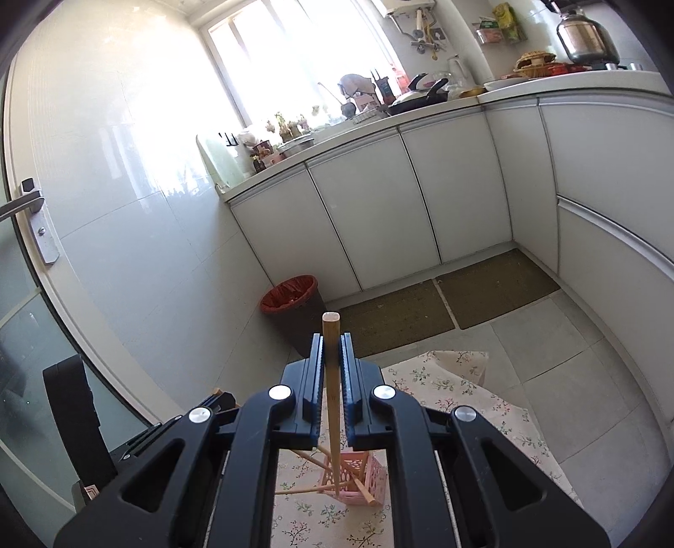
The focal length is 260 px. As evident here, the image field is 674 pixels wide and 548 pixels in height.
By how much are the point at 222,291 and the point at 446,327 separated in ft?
2.821

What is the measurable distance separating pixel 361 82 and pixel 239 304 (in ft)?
4.005

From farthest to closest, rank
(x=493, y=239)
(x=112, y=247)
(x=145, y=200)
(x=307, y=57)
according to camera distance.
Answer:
(x=307, y=57), (x=493, y=239), (x=145, y=200), (x=112, y=247)

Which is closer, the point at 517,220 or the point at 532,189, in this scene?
the point at 532,189

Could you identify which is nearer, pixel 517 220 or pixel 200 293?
pixel 200 293

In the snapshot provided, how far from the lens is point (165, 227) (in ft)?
2.273

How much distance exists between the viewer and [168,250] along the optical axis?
27.08 inches

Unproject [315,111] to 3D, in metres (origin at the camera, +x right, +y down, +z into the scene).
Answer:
(-0.110, -1.044, 1.376)

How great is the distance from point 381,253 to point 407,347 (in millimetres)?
432

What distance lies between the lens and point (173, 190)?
2.489 ft

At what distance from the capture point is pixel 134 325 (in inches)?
19.66

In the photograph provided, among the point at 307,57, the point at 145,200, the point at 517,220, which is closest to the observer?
the point at 145,200

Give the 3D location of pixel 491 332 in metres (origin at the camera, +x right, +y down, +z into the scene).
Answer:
(0.568, 0.194, 0.793)

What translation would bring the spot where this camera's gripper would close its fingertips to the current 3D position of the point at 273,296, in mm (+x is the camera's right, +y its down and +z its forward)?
(-267, 45, 1016)

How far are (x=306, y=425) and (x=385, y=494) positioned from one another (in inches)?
16.17

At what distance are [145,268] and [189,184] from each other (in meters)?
0.430

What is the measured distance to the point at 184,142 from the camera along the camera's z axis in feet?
2.798

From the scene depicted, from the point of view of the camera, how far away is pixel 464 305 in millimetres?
974

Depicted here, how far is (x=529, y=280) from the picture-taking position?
88.4 centimetres

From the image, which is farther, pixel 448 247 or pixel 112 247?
pixel 448 247

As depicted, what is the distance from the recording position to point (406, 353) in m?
0.914

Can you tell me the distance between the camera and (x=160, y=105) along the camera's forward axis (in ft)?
2.354

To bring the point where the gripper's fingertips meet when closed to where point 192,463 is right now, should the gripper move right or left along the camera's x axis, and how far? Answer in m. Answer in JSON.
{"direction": "left", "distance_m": 0.035}

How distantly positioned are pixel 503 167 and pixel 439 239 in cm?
45.2

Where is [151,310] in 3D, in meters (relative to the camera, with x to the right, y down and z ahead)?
(-0.487, 0.084, 0.568)

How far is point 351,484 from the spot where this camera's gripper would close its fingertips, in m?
0.312

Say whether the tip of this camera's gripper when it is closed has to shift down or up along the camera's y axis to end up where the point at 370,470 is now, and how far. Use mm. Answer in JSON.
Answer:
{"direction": "down", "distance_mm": 228}
